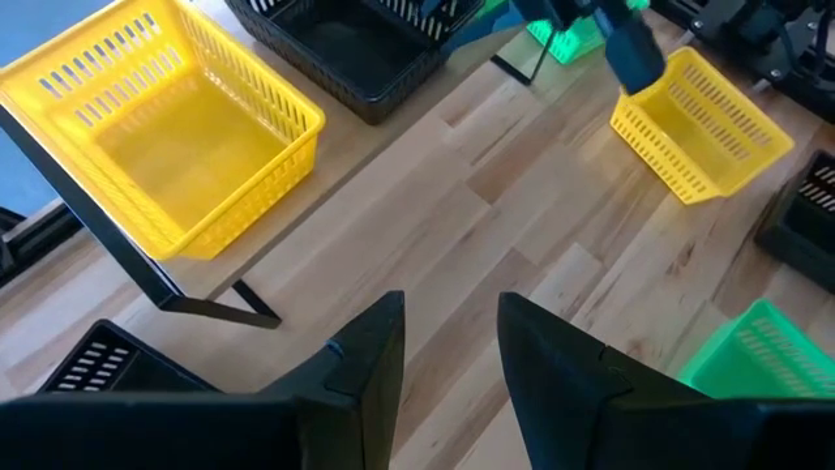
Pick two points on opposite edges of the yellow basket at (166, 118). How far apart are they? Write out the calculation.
Physical size ≈ 11.9 cm
Edge pixels: (85, 188), (237, 43)
Size in the image = √((237 − 85)² + (188 − 43)²) = 210 px
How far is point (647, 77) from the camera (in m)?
0.216
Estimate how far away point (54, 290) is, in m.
0.389
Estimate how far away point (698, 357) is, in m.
0.384
